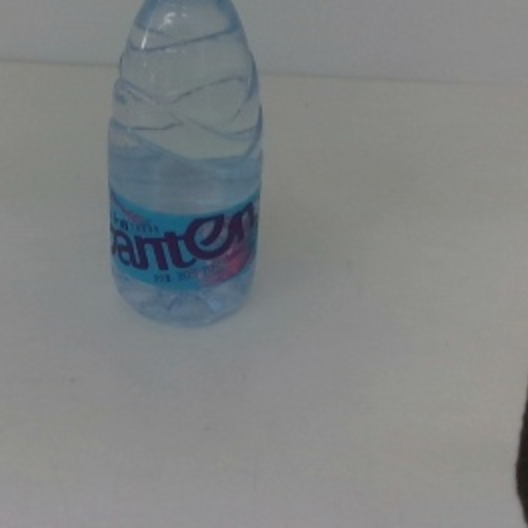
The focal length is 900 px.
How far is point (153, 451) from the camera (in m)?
0.332
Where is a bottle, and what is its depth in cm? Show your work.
Location: (185, 135)
Opposite edges: (111, 126), (261, 126)
Size in the image = 261 − 111 = 150 px
Actual size ≈ 6.0 cm
Depth = focal length × actual size / size in the image = 900 × 6.0 / 150 = 36.0 cm
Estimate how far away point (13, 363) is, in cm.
36.8
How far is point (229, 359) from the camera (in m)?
0.377
